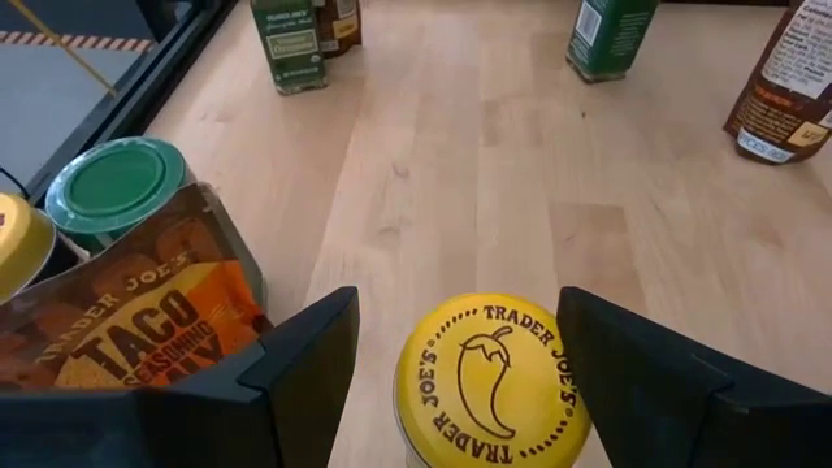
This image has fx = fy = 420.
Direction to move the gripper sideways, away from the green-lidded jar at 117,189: right.
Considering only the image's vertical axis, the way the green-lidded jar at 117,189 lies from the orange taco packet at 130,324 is up.
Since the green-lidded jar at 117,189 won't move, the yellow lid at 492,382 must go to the left in the image to meet it.
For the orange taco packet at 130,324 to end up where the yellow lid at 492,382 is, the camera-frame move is 4.4 inches to the right, 0.3 inches down and 1.4 inches back.
